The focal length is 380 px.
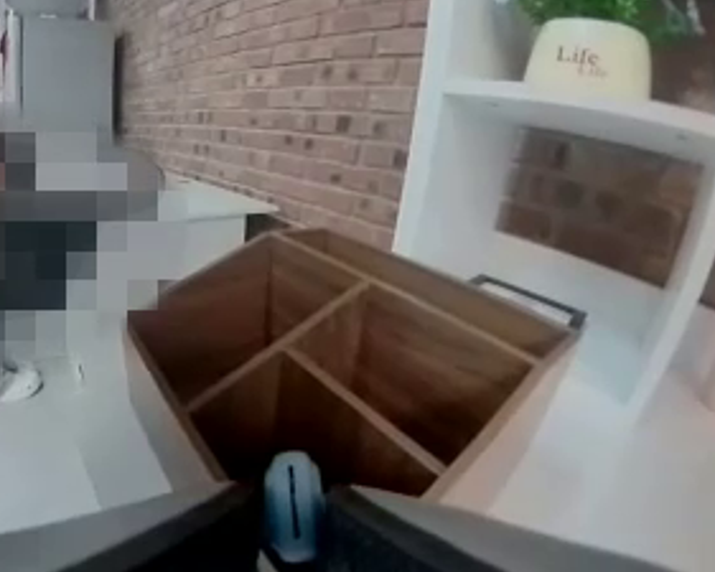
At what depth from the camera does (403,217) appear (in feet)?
1.420

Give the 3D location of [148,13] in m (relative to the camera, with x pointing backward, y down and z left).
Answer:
(-1.404, -1.296, 0.929)

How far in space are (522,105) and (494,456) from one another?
1.128 ft

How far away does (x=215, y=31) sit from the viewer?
1.105 meters

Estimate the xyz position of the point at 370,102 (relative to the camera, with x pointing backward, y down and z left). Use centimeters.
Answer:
(-79.7, -39.9, -3.5)

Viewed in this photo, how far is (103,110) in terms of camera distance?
166.3 cm

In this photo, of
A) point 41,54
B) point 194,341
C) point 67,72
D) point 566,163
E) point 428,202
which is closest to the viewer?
point 194,341

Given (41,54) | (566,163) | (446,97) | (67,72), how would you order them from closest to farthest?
1. (446,97)
2. (566,163)
3. (41,54)
4. (67,72)

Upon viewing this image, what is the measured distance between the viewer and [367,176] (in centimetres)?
84.7

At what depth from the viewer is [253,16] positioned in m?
0.970

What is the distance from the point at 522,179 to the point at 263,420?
606 mm

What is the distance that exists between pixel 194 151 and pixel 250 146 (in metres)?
0.383

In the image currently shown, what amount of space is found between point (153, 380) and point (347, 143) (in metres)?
0.800

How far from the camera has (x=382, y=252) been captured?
25.8 cm

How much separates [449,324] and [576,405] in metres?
0.230

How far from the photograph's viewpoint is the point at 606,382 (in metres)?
0.359

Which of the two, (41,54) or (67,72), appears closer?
(41,54)

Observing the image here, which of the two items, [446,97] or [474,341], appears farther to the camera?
[446,97]

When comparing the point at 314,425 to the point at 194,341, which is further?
the point at 194,341

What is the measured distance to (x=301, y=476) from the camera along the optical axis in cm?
10.4

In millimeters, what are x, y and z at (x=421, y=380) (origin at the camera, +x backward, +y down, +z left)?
(-191, 47, -32)

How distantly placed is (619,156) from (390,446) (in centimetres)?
59.9

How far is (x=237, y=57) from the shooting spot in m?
1.051
